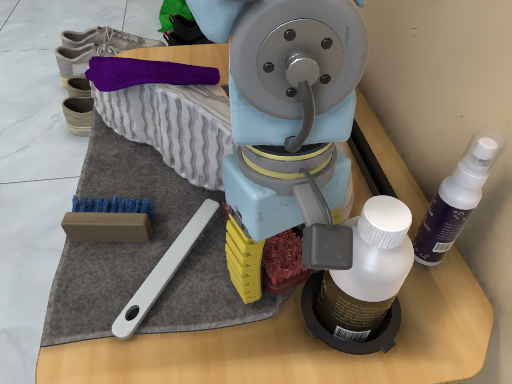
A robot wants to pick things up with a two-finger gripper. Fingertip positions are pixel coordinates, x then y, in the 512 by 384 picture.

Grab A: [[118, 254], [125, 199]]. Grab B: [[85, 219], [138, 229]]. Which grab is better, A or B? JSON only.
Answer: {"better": "A", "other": "too_narrow"}

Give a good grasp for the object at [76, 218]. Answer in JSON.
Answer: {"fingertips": [[109, 197], [117, 257]]}

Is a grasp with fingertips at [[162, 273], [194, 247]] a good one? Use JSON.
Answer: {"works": false, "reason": "too_narrow"}

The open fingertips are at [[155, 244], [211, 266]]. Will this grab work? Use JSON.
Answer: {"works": true}

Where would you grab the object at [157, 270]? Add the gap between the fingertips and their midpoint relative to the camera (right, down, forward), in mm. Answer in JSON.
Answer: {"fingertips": [[155, 259], [190, 277]], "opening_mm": 41, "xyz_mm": [-80, 73, 377]}

